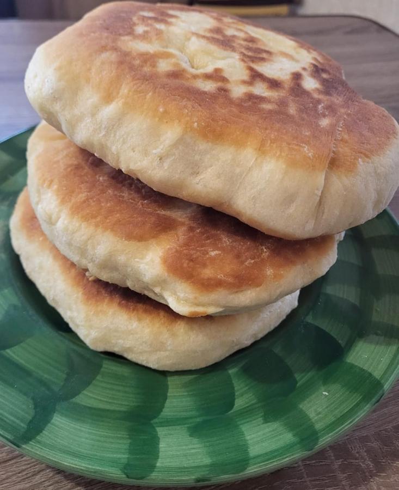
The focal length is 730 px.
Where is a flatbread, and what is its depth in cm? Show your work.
Location: (160, 236)
Edges: (30, 184), (298, 288)
Apparent size = √((298 - 30)² + (288 - 184)²) = 287 px
Actual size ≈ 14.0 cm
Distance = focal length · actual size / apparent size = 730 · 14.0 / 287 = 35.6 cm
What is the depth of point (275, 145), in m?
0.327
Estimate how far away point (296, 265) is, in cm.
35.3
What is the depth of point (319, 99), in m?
0.368
